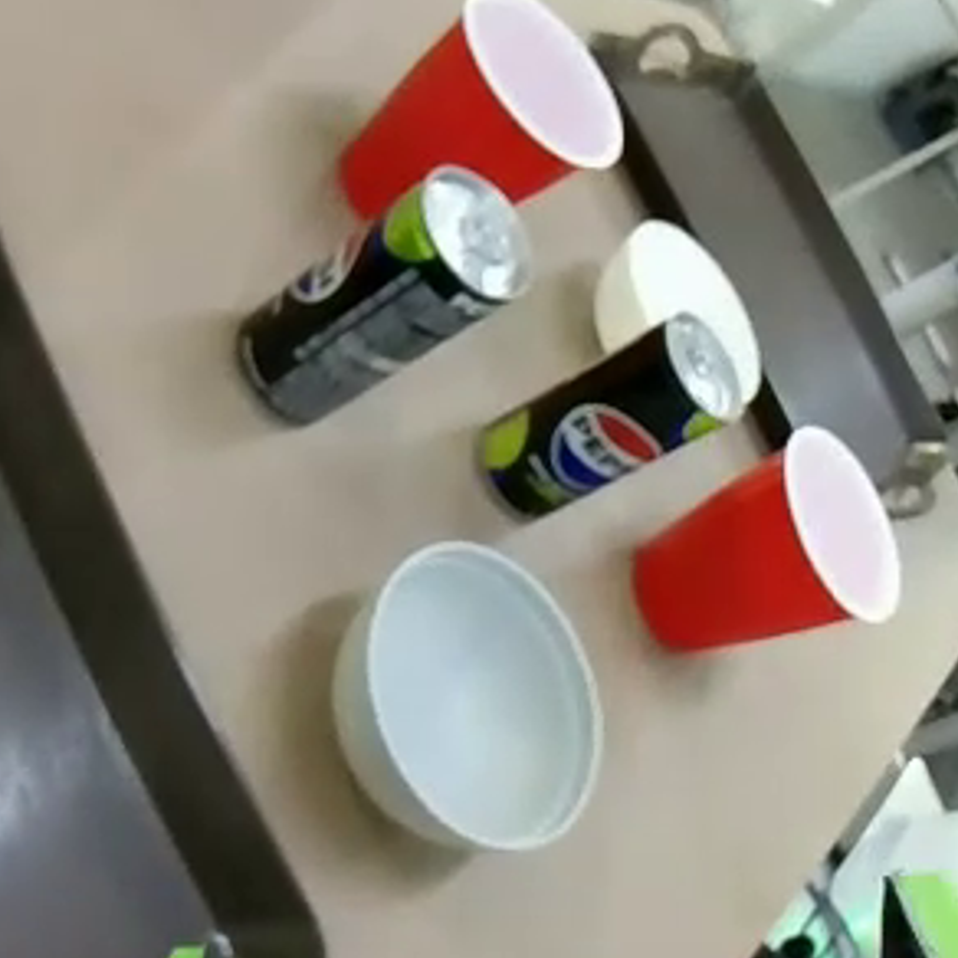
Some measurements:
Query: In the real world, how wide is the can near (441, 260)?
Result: 0.047 meters
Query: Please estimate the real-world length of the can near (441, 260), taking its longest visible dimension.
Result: Around 0.119 meters long.
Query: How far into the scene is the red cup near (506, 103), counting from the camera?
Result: 0.473 meters.
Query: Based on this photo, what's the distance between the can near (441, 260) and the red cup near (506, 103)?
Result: Around 0.123 meters, point to point.
